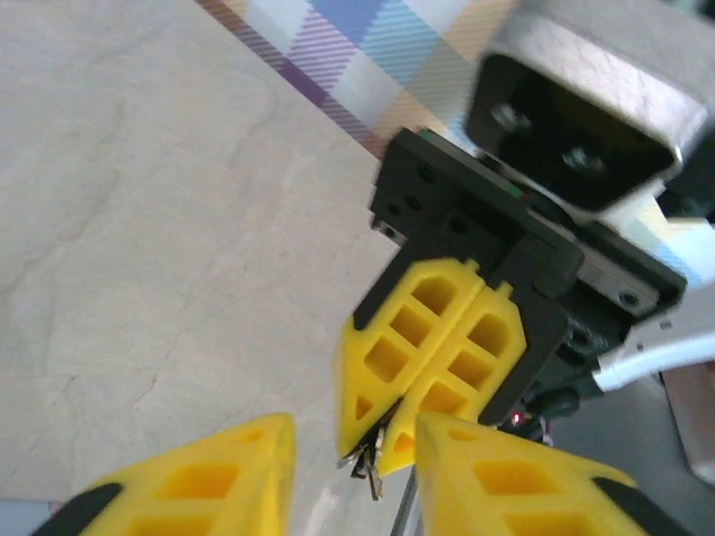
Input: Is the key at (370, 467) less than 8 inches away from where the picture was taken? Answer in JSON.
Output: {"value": true}
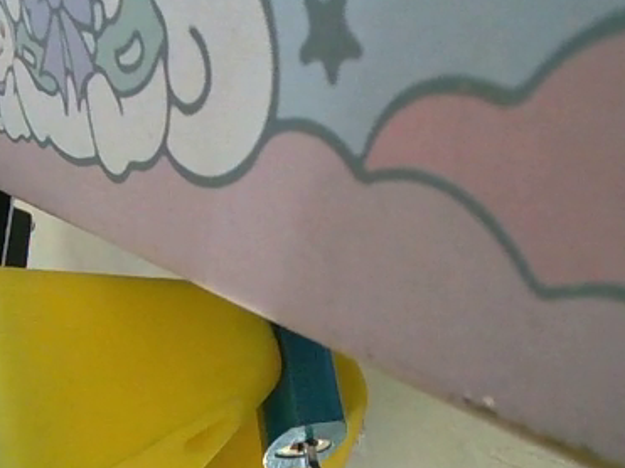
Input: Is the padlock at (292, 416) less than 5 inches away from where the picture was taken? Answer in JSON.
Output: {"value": true}
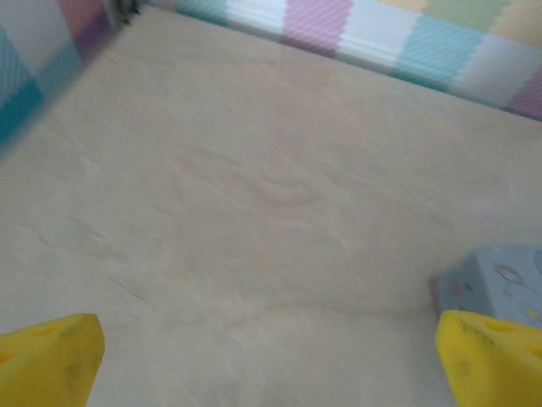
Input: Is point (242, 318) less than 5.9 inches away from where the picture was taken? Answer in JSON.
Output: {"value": false}
